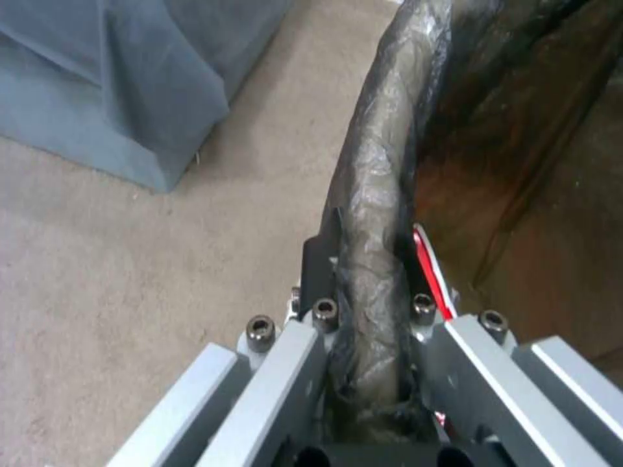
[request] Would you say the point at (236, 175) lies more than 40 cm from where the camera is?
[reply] yep
